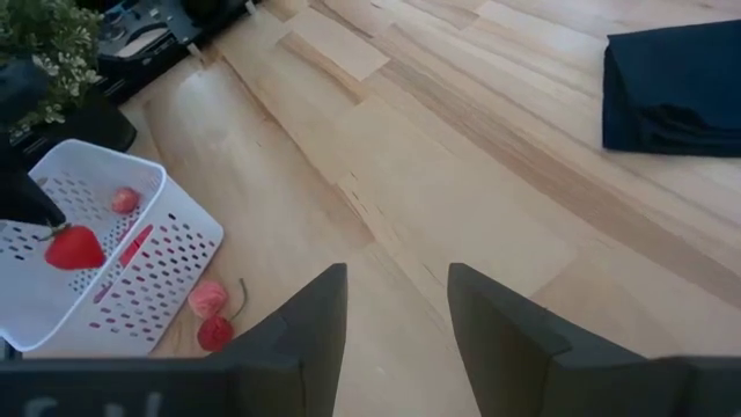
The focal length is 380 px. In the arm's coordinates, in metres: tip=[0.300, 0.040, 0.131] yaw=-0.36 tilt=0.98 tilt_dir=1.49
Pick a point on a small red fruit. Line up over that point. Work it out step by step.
Small red fruit: at (124, 203)
Spot straight below the gripper: (480, 362)
Offset right in the image ≈ -0.345 m
Offset up in the image ≈ 0.181 m
Image right, in the arm's axes = (cos(yaw), sin(yaw)) = (cos(-0.36), sin(-0.36)) = (0.936, -0.352)
Image up, in the arm's axes = (-sin(yaw), cos(yaw)) = (0.352, 0.936)
Move = offset right × image right + offset up × image up = -0.345 × (0.936, -0.352) + 0.181 × (0.352, 0.936) = (-0.259, 0.291) m
Target = tip + move = (0.300, 0.040) + (-0.259, 0.291) = (0.041, 0.331) m
Length of the move = √((-0.259)² + 0.291²) = 0.390 m
Lined up to begin with (within 0.02 m)? 0.390 ≥ 0.02, so no
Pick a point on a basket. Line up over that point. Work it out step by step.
Basket: at (88, 312)
Spot straight below the gripper: (480, 362)
Offset right in the image ≈ -0.247 m
Offset up in the image ≈ 0.035 m
Image right, in the arm's axes = (cos(yaw), sin(yaw)) = (cos(-0.36), sin(-0.36)) = (0.936, -0.352)
Image up, in the arm's axes = (-sin(yaw), cos(yaw)) = (0.352, 0.936)
Move = offset right × image right + offset up × image up = -0.247 × (0.936, -0.352) + 0.035 × (0.352, 0.936) = (-0.219, 0.120) m
Target = tip + move = (0.300, 0.040) + (-0.219, 0.120) = (0.081, 0.160) m
Length of the move = √((-0.219)² + 0.120²) = 0.250 m
Lined up to begin with (within 0.02 m)? 0.250 ≥ 0.02, so no
